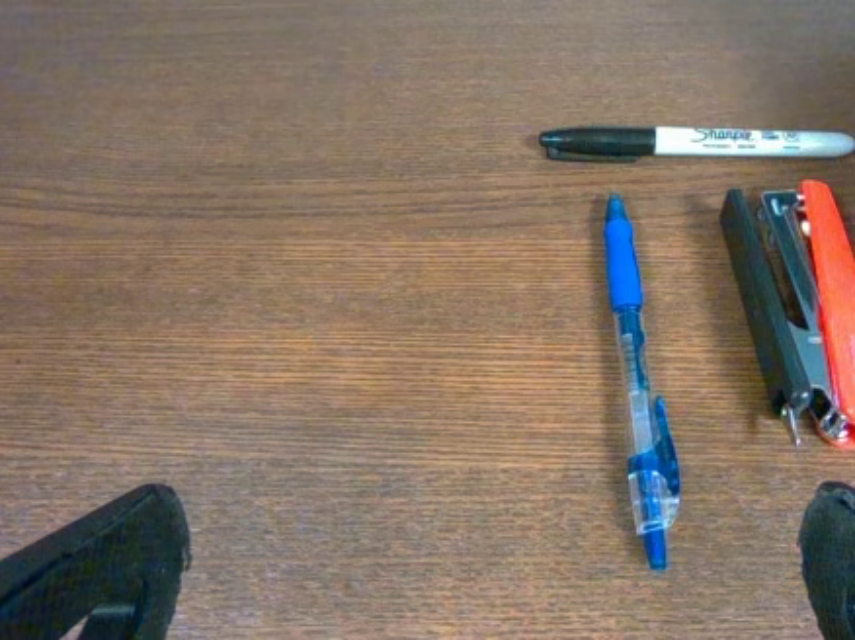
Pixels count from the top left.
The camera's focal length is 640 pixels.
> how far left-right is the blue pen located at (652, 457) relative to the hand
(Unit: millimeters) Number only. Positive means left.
-49
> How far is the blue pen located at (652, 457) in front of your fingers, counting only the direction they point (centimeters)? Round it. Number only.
9
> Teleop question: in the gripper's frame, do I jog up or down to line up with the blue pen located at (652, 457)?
down
